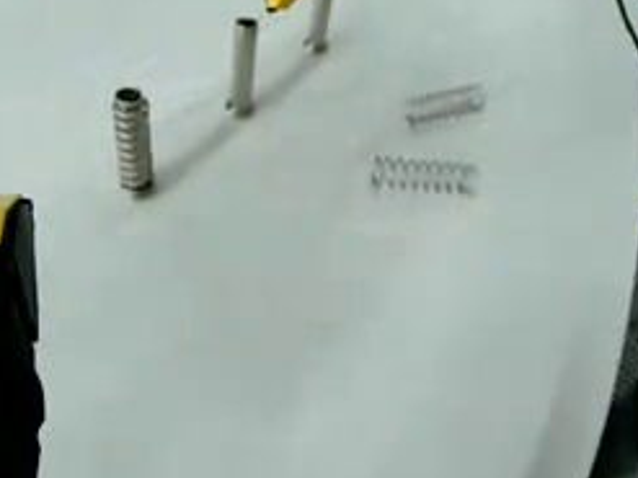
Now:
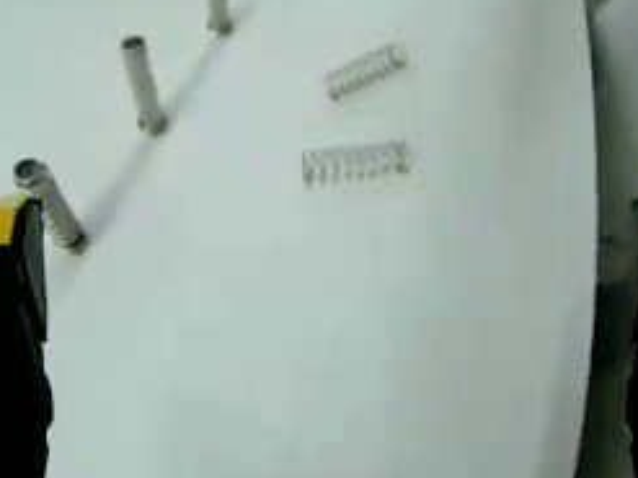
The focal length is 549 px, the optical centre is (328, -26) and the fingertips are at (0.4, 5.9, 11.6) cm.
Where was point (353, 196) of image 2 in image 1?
[416, 206]
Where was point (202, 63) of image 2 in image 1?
[293, 72]
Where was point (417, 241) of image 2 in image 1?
[469, 256]
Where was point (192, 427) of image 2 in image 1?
[221, 387]
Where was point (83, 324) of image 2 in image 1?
[135, 264]
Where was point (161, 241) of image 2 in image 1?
[229, 208]
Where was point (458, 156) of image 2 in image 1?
[518, 190]
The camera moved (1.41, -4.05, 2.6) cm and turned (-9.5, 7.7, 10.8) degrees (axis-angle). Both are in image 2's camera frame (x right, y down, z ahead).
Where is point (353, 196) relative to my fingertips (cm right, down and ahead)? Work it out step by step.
Same point in image 1: (416, 206)
Lens distortion: significant, but it mostly cancels in the depth
Corrected for the turn = (416, 206) rotated by (9.5, -7.7, -10.8) degrees = (370, 90)
Shift in y = 90 - 196 = -106 px
Pixels from centre = 90 - (-26) = 116 px
Depth = (focal length × move down - pixels from centre × move ahead) / shift = (549 × (-4.05) - 116 × 2.6) / (-106) = (-2223.45 - 301.6) / (-106) = -2525.05 / (-106) = 23.8 cm
Right of the camera ≈ 1.1 cm
Down from the camera ≈ 10.2 cm
Offset = (right, down, depth) - fingertips = (1.1, 10.2, 23.8) - (0.4, 5.9, 11.6) = (0.7, 4.3, 12.2) cm
Is that point where the fingertips would close? no
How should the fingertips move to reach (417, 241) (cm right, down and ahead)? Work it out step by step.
Same point in image 1: (469, 256)
Lens distortion: significant, but it mostly cancels in the depth
Corrected for the turn = (469, 256) rotated by (9.5, -7.7, -10.8) degrees = (424, 122)
Shift in y = 122 - 241 = -119 px
Pixels from centre = 122 - (-26) = 148 px
Depth = (focal length × move down - pixels from centre × move ahead) / shift = (549 × (-4.05) - 148 × 2.6) / (-119) = (-2223.45 - 384.8) / (-119) = -2608.25 / (-119) = 21.9 cm
Right of the camera ≈ 3.9 cm
Down from the camera ≈ 11.8 cm
Offset = (right, down, depth) - fingertips = (3.9, 11.8, 21.9) - (0.4, 5.9, 11.6) = (3.5, 5.9, 10.3) cm
Is that point where the fingertips would close? no
